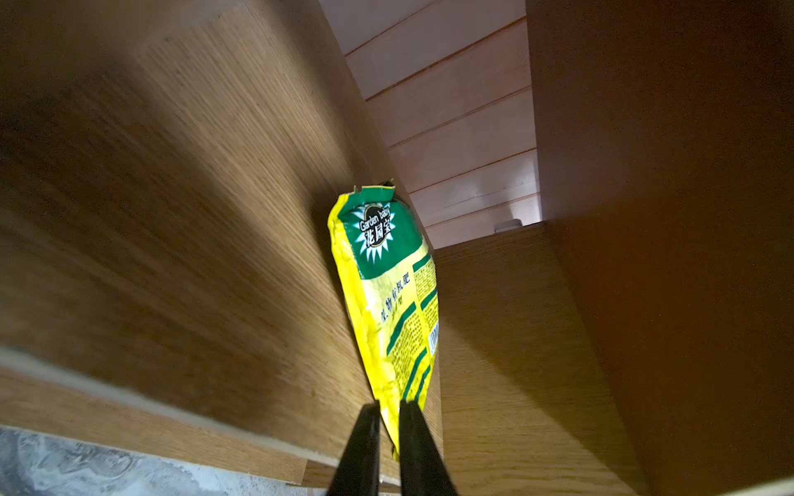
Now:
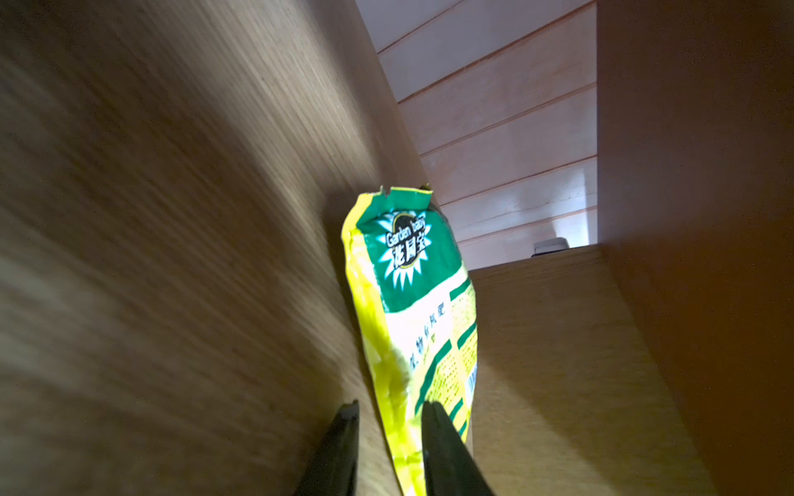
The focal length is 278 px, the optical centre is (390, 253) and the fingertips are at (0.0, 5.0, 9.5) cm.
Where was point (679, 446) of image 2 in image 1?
[592, 374]
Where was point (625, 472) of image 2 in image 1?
[553, 397]
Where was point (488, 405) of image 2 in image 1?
[453, 360]
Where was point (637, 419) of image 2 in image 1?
[564, 358]
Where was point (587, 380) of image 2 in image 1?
[530, 333]
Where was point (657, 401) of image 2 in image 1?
[580, 343]
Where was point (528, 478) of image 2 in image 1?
[483, 412]
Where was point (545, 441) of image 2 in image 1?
[496, 382]
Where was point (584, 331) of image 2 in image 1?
[529, 294]
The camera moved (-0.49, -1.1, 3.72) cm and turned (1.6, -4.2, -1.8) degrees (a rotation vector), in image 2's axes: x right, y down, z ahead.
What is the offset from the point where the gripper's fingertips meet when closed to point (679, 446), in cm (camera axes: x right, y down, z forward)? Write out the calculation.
Match in image 1: (592, 374)
Lens distortion: small
Without the rotation = (592, 374) rotated by (-1.6, 4.2, 1.8) degrees = (624, 398)
Disparity in x = 624 - 679 = -55 px
Pixels from centre = 624 - 390 = 234 px
Depth = (focal length * move right - pixels from centre * move ahead) / disparity = (278 * (-0.49) - 234 * 3.72) / (-55) = (-136.22 - 870.48) / (-55) = -1006.7 / (-55) = 18.3 cm
Right of the camera: about 19.2 cm
Down from the camera: about 11.9 cm
Offset = (right, down, depth) - fingertips = (19.2, 11.9, 18.3) - (0.0, 5.0, 9.5) = (19.2, 6.9, 8.8) cm
Between the fingers? no
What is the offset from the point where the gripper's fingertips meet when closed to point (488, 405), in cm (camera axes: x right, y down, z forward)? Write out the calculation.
Match in image 1: (453, 360)
Lens distortion: small
Without the rotation = (453, 360) rotated by (-1.6, 4.2, 1.8) degrees = (472, 374)
Disparity in y = 374 - 405 = -31 px
Pixels from centre = 374 - 253 = 121 px
Depth = (focal length * move down - pixels from centre * move ahead) / disparity = (278 * (-1.1) - 121 * 3.72) / (-31) = (-305.8 - 450.12) / (-31) = -755.92 / (-31) = 24.4 cm
Right of the camera: about 8.6 cm
Down from the camera: about 12.5 cm
Offset = (right, down, depth) - fingertips = (8.6, 12.5, 24.4) - (0.0, 5.0, 9.5) = (8.6, 7.5, 14.9) cm
Between the fingers? no
